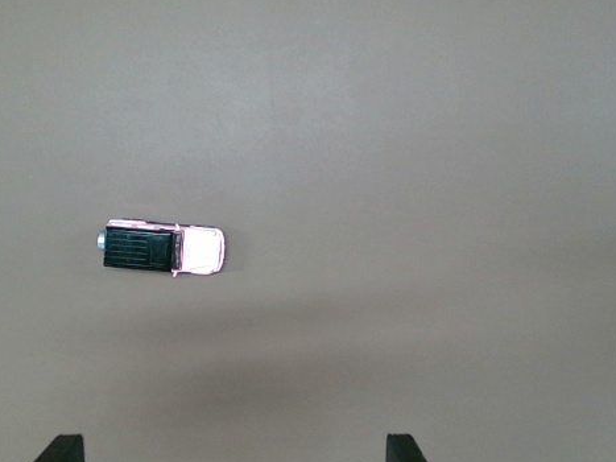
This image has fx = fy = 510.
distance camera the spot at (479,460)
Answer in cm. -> 62 centimetres.
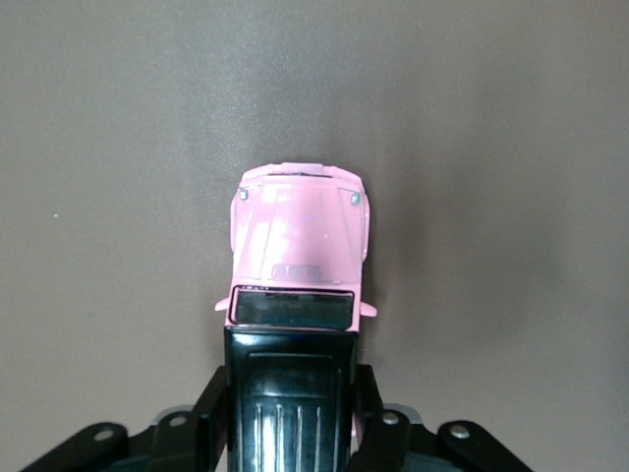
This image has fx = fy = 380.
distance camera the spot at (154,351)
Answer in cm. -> 17 centimetres.
